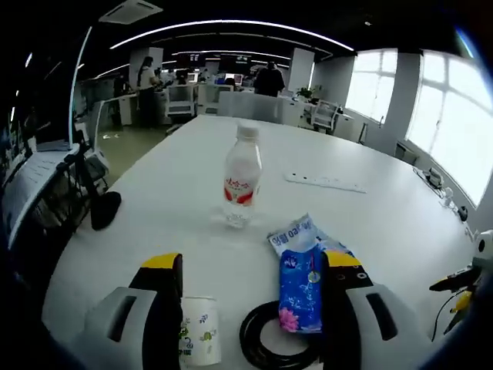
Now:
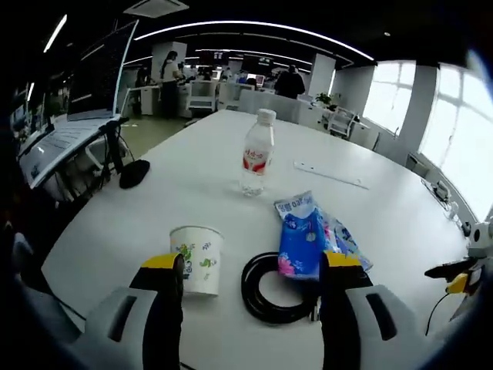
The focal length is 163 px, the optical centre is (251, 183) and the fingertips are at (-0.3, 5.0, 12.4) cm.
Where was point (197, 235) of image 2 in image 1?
[192, 308]
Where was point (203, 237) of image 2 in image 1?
[199, 309]
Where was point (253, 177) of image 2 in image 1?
[240, 209]
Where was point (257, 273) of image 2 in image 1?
[257, 325]
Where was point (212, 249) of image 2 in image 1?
[210, 320]
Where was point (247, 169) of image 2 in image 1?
[231, 200]
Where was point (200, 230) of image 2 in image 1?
[194, 301]
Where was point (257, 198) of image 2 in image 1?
[247, 230]
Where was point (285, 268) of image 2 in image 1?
[287, 322]
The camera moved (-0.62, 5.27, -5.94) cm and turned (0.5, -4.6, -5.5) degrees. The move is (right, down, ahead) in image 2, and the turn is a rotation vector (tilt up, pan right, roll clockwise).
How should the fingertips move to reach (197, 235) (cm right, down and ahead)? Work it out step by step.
In image 1: (192, 308)
Lens distortion: too large to triangulate
Depth by eye ≈ 17.2 cm
Right of the camera ≈ -6.2 cm
Down from the camera ≈ 5.9 cm
Offset = (right, down, depth) - fingertips = (-6.2, 5.9, 17.2) - (-0.3, 5.0, 12.4) = (-5.9, 0.9, 4.8) cm
Would the fingertips close on that exact spot? no
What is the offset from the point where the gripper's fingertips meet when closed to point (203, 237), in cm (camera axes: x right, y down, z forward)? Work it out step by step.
In image 1: (199, 309)
Lens distortion: too large to triangulate
Depth by eye ≈ 17.2 cm
Right of the camera ≈ -5.4 cm
Down from the camera ≈ 6.1 cm
Offset = (right, down, depth) - fingertips = (-5.4, 6.1, 17.2) - (-0.3, 5.0, 12.4) = (-5.1, 1.1, 4.8) cm
Would the fingertips close on that exact spot? no
